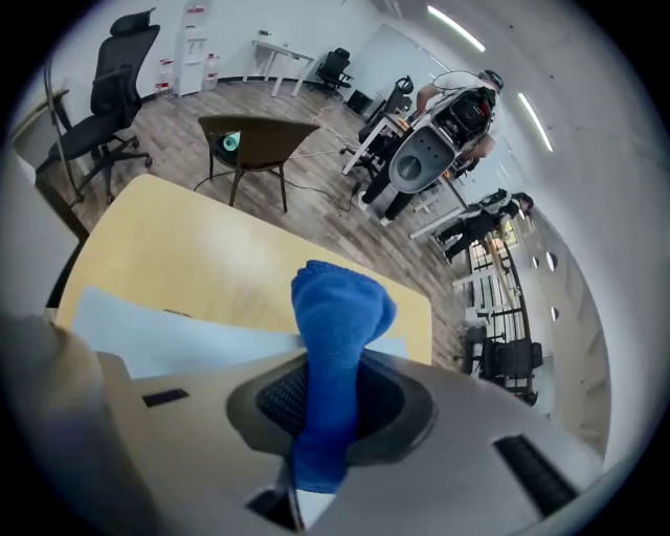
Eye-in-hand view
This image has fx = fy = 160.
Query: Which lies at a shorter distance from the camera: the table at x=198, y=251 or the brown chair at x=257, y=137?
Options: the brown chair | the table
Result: the table
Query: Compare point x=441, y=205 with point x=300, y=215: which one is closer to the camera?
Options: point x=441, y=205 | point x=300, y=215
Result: point x=300, y=215
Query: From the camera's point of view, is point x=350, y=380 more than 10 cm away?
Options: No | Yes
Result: No
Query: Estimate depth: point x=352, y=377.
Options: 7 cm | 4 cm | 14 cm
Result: 7 cm
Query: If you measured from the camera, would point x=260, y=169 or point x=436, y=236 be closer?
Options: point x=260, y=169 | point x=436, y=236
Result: point x=260, y=169
